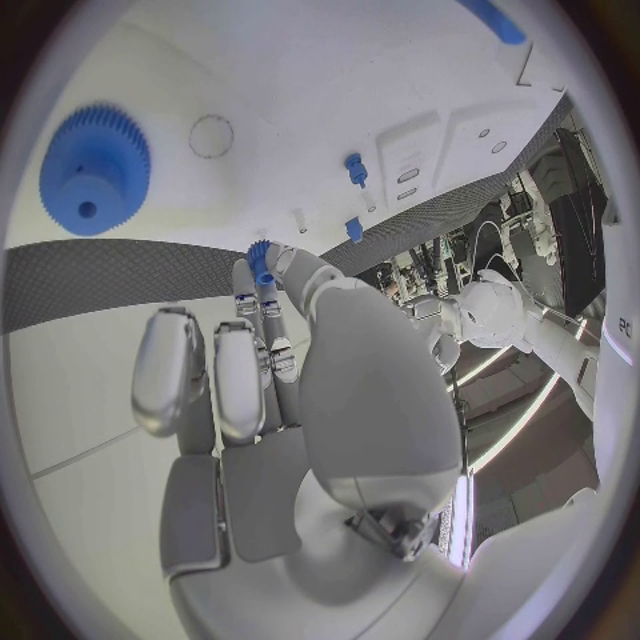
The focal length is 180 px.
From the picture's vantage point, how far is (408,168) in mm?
132

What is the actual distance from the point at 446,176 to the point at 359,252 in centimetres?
25.1

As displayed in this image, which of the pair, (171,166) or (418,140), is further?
(418,140)

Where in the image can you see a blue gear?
(95, 168)

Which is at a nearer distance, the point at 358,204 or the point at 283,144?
the point at 283,144

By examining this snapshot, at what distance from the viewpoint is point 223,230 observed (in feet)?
0.47

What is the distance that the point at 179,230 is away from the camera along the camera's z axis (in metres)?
0.12

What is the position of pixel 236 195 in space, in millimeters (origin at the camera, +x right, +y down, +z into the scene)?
(-57, -73, 113)

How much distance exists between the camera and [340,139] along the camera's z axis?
97mm

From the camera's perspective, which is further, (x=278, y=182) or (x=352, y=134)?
(x=278, y=182)

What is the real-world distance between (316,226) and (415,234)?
33.3 centimetres

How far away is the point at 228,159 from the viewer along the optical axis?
83 mm

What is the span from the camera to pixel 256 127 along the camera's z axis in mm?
72

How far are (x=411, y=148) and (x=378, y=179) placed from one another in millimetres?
46

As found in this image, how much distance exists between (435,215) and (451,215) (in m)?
0.08

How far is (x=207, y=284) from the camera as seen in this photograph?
0.24 metres

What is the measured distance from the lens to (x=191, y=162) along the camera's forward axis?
0.07m

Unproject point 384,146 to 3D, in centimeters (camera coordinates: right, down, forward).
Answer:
(5.3, -10.4, 10.5)
